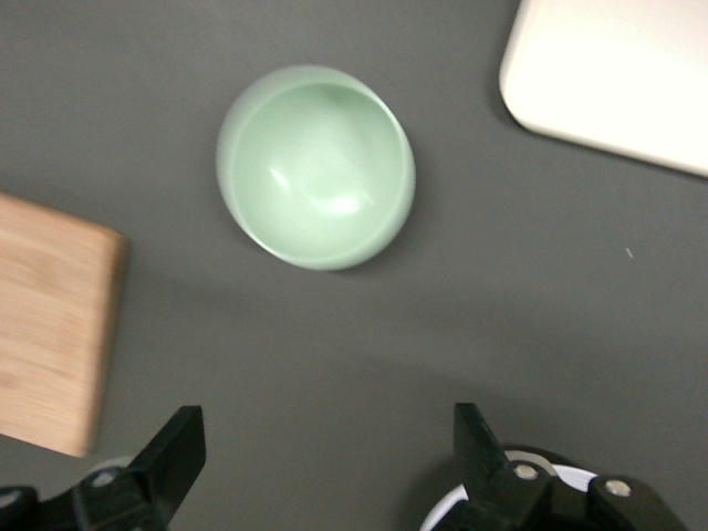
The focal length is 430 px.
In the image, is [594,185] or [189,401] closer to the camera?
[594,185]

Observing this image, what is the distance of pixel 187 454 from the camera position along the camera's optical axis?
13.7 centimetres

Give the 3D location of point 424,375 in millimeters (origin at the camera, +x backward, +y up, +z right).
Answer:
(-393, -97, 61)

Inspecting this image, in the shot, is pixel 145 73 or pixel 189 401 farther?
pixel 189 401

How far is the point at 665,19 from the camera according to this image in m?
0.302

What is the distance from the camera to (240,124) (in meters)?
0.305

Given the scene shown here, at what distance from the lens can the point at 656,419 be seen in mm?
385

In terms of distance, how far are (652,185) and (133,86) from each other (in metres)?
0.430

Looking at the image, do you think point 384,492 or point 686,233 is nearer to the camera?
point 686,233

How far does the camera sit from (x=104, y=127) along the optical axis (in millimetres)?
363

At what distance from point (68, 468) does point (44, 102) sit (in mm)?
364

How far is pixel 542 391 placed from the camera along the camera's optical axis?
0.387 metres

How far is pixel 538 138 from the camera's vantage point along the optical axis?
1.107 feet

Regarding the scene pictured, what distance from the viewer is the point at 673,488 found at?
40.0cm

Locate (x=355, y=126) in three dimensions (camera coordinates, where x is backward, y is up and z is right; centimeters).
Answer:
(-33.4, 11.2, -0.1)

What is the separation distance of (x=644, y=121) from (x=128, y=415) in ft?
1.723

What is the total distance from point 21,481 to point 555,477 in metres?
0.564
